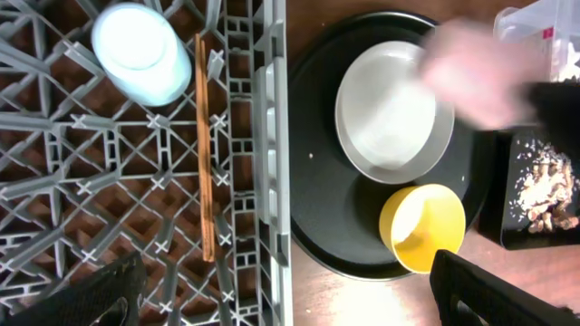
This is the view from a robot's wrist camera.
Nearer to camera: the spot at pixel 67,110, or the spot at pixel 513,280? spot at pixel 67,110
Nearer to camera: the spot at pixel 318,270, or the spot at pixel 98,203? spot at pixel 98,203
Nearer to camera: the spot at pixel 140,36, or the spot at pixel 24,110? spot at pixel 140,36
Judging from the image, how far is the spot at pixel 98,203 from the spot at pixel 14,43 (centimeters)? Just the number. 16.7
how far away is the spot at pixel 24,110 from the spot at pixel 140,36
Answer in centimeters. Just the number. 15.8
